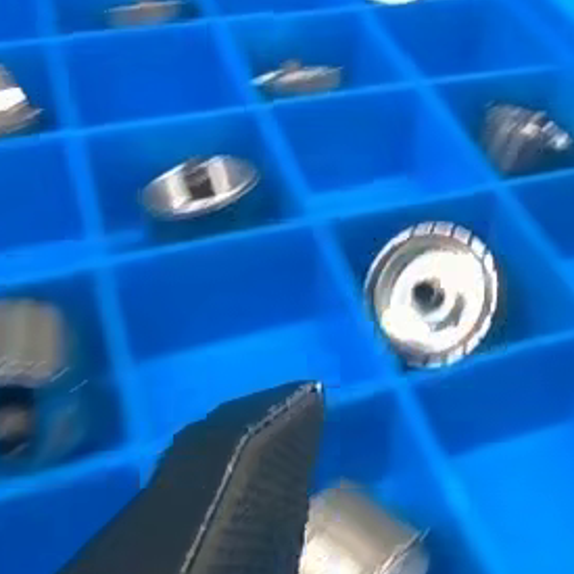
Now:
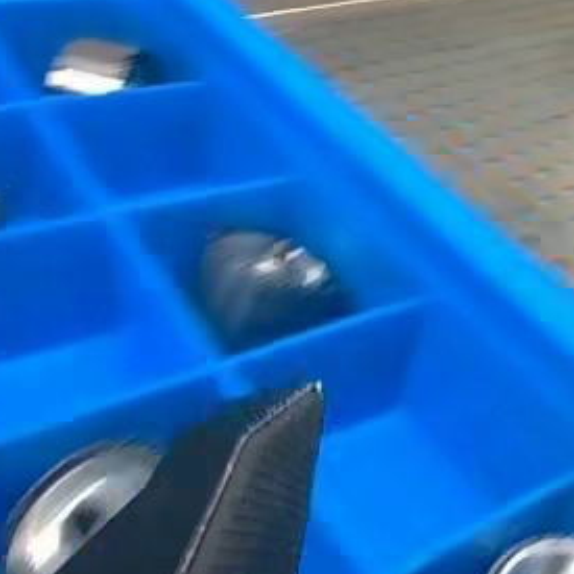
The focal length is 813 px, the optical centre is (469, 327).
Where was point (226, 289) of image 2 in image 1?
[499, 143]
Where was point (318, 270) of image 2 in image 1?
[563, 138]
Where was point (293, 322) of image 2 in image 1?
[544, 171]
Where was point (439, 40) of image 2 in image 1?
out of view
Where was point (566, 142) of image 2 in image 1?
out of view
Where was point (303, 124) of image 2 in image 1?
[562, 24]
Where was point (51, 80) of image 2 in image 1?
out of view
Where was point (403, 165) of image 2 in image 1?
out of view
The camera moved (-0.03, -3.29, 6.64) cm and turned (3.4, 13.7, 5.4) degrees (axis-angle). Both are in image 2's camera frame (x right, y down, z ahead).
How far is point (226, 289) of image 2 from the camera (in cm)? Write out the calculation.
Match in image 1: (499, 143)
Lens distortion: small
With the camera's turn undone = (499, 143) rotated by (-3.4, -13.7, -5.4) degrees = (288, 197)
Shift in y = 197 - 289 = -92 px
Pixels from centre = 197 - 327 = -130 px
Depth = (focal length · move down - pixels from centre · move ahead) / shift = (813 · (-3.29) - (-130) · 6.64) / (-92) = (-2674.77 - (-863.2)) / (-92) = -1811.57 / (-92) = 19.7 cm
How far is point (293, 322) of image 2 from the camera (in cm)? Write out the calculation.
Match in image 1: (544, 171)
Lens distortion: small
With the camera's turn undone = (544, 171) rotated by (-3.4, -13.7, -5.4) degrees = (336, 222)
Shift in y = 222 - 322 = -100 px
Pixels from centre = 222 - 327 = -105 px
Depth = (focal length · move down - pixels from centre · move ahead) / shift = (813 · (-3.29) - (-105) · 6.64) / (-100) = (-2674.77 - (-697.2)) / (-100) = -1977.57 / (-100) = 19.8 cm
